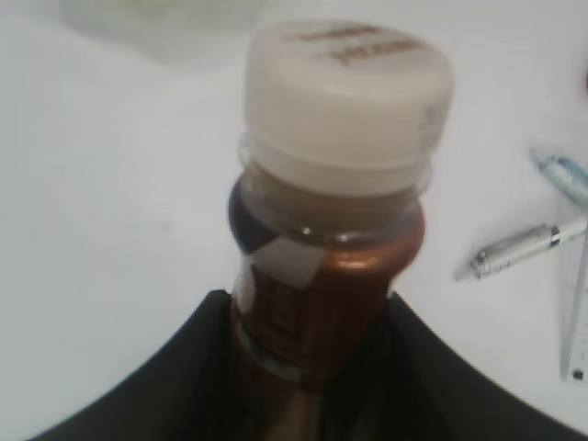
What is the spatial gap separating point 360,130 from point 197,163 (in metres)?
0.11

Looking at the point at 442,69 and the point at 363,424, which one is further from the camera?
the point at 442,69

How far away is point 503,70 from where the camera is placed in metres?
0.30

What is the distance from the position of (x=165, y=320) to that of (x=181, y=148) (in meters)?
0.11

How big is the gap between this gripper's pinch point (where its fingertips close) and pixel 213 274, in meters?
0.17

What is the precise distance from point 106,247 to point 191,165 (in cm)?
7.4

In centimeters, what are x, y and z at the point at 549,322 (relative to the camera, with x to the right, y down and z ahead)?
(15.5, 7.1, 27.8)

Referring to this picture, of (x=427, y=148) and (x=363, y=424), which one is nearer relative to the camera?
(x=363, y=424)

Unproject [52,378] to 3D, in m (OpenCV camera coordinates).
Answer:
(-0.147, 0.105, 0.277)

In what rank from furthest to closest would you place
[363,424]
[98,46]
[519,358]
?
1. [98,46]
2. [519,358]
3. [363,424]

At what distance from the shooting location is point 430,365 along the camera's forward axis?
0.08 metres

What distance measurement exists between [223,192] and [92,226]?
86 millimetres

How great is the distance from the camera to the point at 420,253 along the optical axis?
0.932 feet

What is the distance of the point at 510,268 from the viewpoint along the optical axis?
11.12 inches

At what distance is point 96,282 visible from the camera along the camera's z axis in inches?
11.19

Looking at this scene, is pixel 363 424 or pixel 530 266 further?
pixel 530 266

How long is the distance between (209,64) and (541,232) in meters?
0.23

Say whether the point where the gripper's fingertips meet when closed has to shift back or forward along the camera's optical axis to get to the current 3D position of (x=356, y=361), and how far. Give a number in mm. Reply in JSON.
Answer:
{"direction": "back", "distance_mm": 32}

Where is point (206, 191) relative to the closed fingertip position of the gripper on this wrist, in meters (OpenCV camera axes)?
(-0.059, -0.041, 0.170)

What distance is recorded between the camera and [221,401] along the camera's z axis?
0.10 m

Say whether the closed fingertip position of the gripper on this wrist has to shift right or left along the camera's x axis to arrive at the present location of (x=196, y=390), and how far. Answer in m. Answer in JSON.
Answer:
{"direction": "left", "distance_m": 0.020}

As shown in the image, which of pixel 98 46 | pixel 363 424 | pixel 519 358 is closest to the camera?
pixel 363 424

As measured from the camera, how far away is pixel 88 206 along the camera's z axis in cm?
29.0

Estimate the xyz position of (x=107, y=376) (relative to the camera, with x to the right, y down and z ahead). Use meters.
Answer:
(-0.113, 0.104, 0.277)

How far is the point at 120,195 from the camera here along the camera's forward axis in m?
0.29

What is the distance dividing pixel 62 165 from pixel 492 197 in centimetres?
27.5

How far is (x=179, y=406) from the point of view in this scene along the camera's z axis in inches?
2.78
